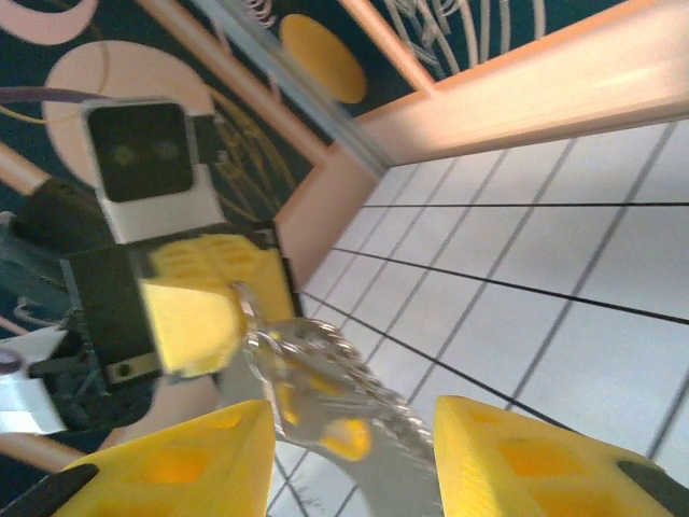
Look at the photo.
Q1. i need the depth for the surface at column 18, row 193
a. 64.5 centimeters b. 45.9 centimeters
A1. a.

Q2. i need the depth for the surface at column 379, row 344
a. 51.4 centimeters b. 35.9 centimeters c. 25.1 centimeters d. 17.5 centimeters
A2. a.

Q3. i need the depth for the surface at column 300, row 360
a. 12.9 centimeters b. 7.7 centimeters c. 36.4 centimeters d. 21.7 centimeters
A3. a.

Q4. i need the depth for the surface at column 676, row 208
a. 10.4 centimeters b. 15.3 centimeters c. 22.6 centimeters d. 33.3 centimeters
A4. d.

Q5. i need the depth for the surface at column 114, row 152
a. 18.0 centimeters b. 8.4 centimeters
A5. a.

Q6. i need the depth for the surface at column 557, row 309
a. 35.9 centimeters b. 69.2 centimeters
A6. a.

